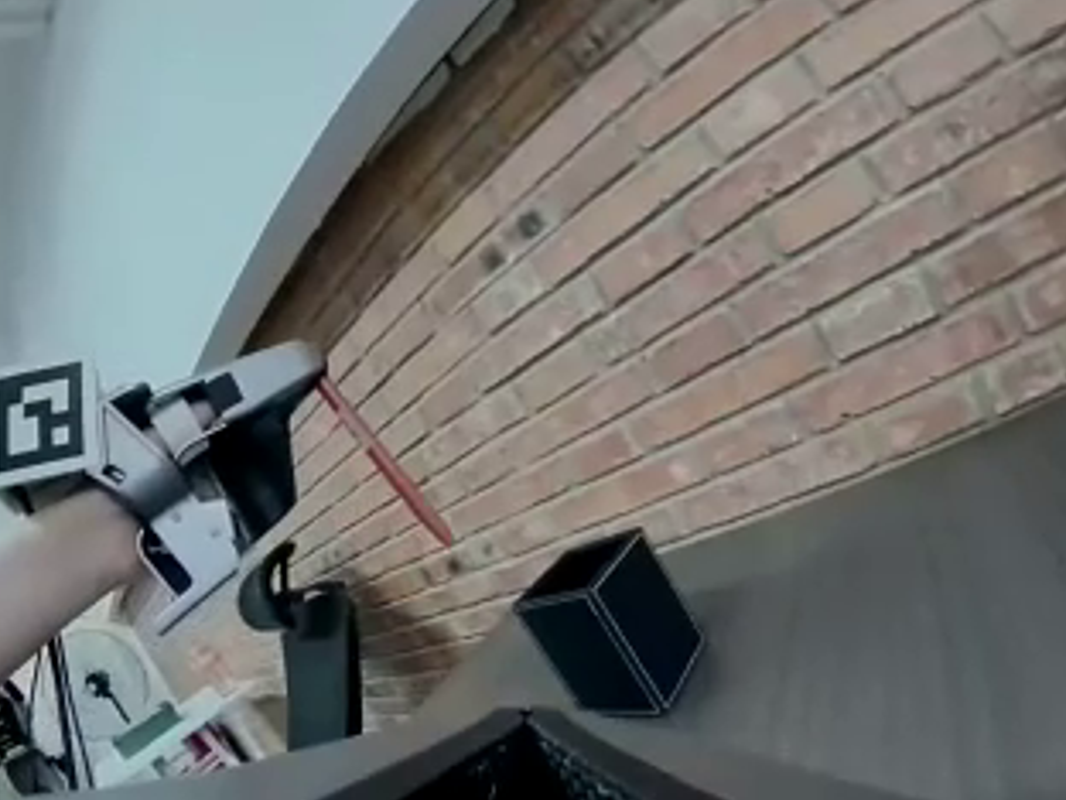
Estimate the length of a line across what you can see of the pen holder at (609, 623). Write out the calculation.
Physical size ≈ 11.4 cm
Edge pixels: (558, 672), (677, 592)
Apparent size = sqrt((677 - 558)^2 + (672 - 592)^2) = 143 px
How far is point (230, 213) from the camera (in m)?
0.682
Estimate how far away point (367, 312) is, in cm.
78.7
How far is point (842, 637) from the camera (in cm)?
31.5
